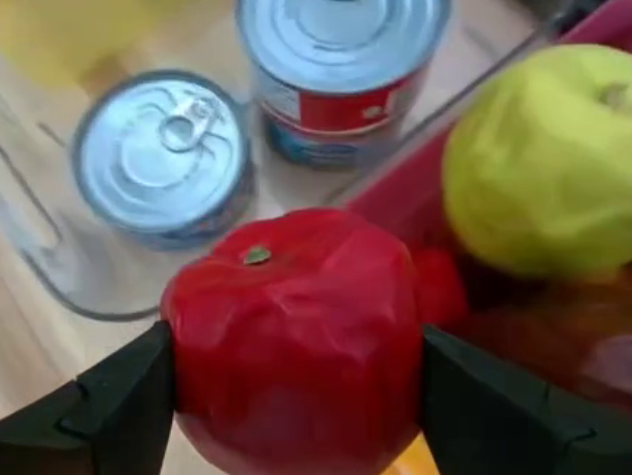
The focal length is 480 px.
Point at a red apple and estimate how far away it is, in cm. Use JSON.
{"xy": [291, 339], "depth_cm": 8.6}
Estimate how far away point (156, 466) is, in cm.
9.0
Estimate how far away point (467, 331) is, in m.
0.147
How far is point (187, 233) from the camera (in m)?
0.228
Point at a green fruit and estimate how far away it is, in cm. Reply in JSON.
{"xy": [578, 157], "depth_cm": 13.2}
